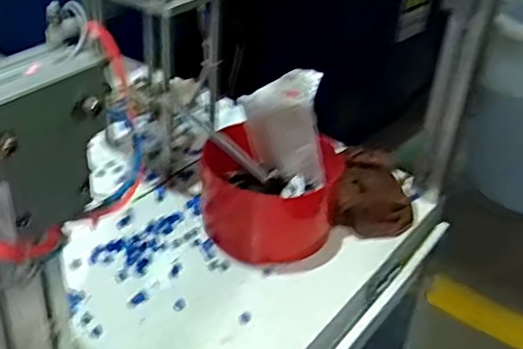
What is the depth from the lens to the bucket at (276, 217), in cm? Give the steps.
Edge pixels: (199, 166), (344, 166)
Actual span parallel to the image plane ≈ 19.2 cm
Span in the image = 344 - 199 = 145 px
Focal length ≈ 610 px
Depth = focal length · actual span / span in the image = 610 · 19.2 / 145 = 80.8 cm
